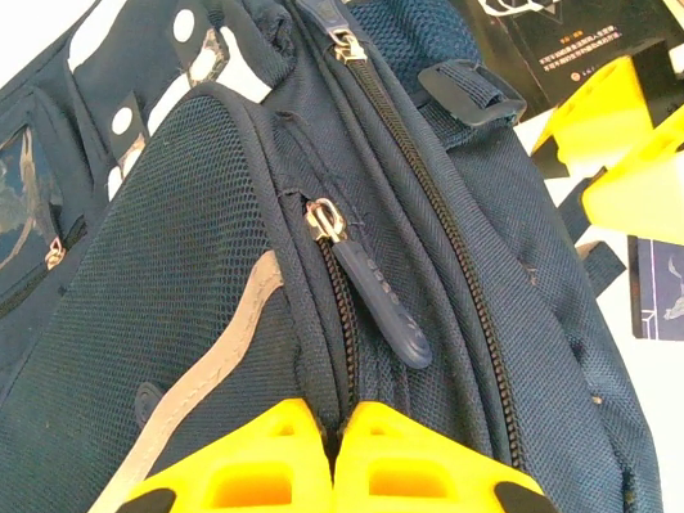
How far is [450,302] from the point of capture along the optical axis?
0.12m

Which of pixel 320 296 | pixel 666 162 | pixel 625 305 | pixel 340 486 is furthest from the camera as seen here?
pixel 625 305

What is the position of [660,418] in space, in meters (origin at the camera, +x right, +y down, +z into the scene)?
(0.205, 0.104, 0.331)

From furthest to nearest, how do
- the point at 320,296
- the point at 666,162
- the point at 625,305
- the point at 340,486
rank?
the point at 625,305, the point at 666,162, the point at 320,296, the point at 340,486

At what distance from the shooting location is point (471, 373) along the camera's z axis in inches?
4.37

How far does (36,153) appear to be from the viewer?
14.43 inches

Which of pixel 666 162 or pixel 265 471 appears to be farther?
pixel 666 162

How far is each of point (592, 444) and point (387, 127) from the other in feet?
0.30

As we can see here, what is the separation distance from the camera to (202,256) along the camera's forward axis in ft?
0.46

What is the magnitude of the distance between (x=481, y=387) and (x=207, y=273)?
0.08 meters

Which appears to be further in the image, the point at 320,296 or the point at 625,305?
the point at 625,305

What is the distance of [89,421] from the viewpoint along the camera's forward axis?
7.11 inches

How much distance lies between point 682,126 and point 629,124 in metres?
0.09

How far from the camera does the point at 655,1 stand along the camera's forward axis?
0.37 meters

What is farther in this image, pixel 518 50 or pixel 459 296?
pixel 518 50

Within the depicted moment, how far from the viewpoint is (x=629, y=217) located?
176 mm

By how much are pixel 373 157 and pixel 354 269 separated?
0.122ft

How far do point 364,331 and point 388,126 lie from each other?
55mm

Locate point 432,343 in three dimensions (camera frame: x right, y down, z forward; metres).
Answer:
(0.020, 0.019, 0.114)

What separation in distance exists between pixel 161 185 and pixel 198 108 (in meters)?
0.03

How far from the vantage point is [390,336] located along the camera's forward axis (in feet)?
0.35

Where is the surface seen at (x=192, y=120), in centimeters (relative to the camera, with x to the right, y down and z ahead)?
(-4.2, -3.8, 14.0)

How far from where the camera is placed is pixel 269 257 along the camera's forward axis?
11.8 cm
